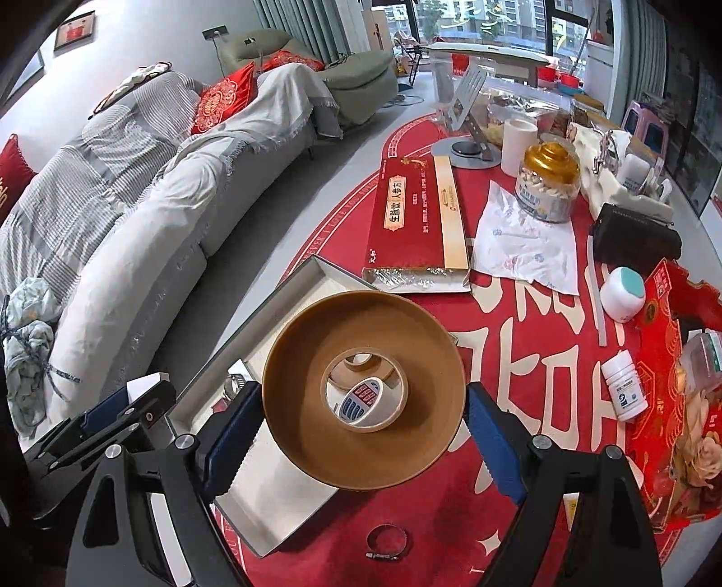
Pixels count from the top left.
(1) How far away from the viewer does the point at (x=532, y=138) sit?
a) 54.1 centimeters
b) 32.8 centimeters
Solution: b
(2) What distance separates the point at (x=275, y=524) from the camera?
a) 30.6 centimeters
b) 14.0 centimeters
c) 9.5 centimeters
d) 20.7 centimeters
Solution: d
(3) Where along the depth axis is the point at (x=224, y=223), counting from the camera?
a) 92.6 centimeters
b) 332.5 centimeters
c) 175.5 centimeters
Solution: a
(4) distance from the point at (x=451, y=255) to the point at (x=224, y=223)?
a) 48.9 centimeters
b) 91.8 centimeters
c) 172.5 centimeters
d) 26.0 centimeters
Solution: b
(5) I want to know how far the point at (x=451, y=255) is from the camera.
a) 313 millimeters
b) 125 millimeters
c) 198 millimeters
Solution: a
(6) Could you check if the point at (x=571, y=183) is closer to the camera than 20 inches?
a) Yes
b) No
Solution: a
